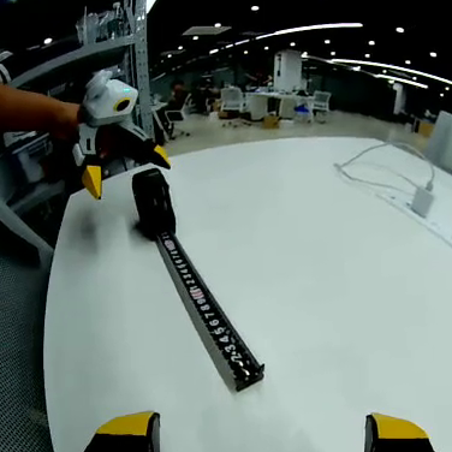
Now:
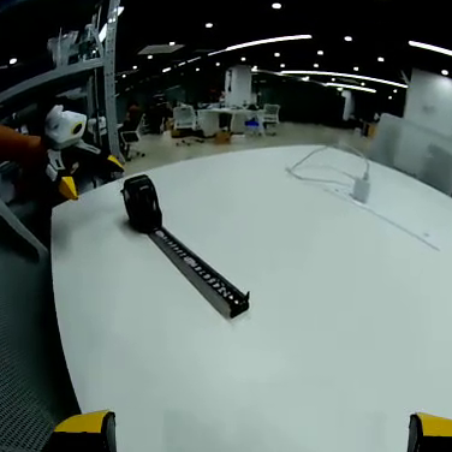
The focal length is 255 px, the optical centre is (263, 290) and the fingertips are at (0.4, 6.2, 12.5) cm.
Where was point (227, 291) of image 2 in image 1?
[237, 352]
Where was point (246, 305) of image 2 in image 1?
[260, 375]
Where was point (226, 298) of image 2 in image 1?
[233, 364]
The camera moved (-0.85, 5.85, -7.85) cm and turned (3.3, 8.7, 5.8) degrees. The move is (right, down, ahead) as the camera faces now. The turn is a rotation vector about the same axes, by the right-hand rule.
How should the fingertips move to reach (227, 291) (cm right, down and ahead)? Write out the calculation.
Match in image 1: (237, 352)
Lens distortion: small
Without the rotation = (237, 352) rotated by (-3.3, -8.7, -5.8) degrees = (204, 374)
Parallax in y = 374 − 291 = 83 px
Pixels from centre = 374 − 290 = 84 px
Depth = (focal length × move down − pixels from centre × move ahead) ÷ parallax = (255 × 5.85 − 84 × (-7.85)) ÷ 83 = (1491.75 − (-659.4)) ÷ 83 = 2151.15 ÷ 83 = 25.9 cm
Right of the camera = (x − centre x) × depth ÷ focal length = (227 − 263) × 25.9 ÷ 255 = -3.7 cm
Down from the camera = (y − centre y) × depth ÷ focal length = (291 − 290) × 25.9 ÷ 255 = 0.1 cm
Offset = (right, down, depth) − fingertips = (-3.7, 0.1, 25.9) − (0.4, 6.2, 12.5) = (-4.1, -6.1, 13.4) cm
Between the fingers? no
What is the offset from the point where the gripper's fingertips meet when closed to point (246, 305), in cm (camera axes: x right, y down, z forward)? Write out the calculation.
Match in image 1: (260, 375)
Lens distortion: small
Without the rotation = (260, 375) rotated by (-3.3, -8.7, -5.8) degrees = (230, 395)
Parallax in y = 395 − 305 = 90 px
Pixels from centre = 395 − 290 = 105 px
Depth = (focal length × move down − pixels from centre × move ahead) ÷ parallax = (255 × 5.85 − 105 × (-7.85)) ÷ 90 = (1491.75 − (-824.25)) ÷ 90 = 2316 ÷ 90 = 25.7 cm
Right of the camera = (x − centre x) × depth ÷ focal length = (246 − 263) × 25.7 ÷ 255 = -1.7 cm
Down from the camera = (y − centre y) × depth ÷ focal length = (305 − 290) × 25.7 ÷ 255 = 1.5 cm
Offset = (right, down, depth) − fingertips = (-1.7, 1.5, 25.7) − (0.4, 6.2, 12.5) = (-2.1, -4.7, 13.2) cm
Between the fingers? no
